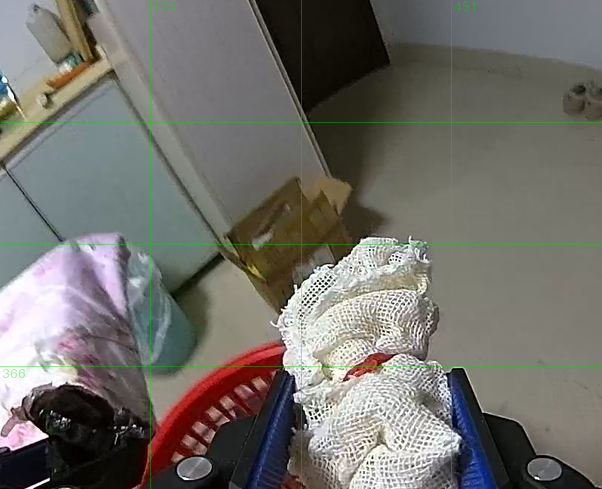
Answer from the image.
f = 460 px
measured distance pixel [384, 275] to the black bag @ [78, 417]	15 cm
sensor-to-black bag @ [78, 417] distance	17 cm
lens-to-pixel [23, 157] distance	104 cm
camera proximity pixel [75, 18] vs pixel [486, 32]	pixel [75, 18]
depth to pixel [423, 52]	212 cm
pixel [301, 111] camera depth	117 cm
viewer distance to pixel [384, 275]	12 cm
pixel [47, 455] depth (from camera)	17 cm
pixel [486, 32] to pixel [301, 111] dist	116 cm
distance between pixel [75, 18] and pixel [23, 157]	38 cm
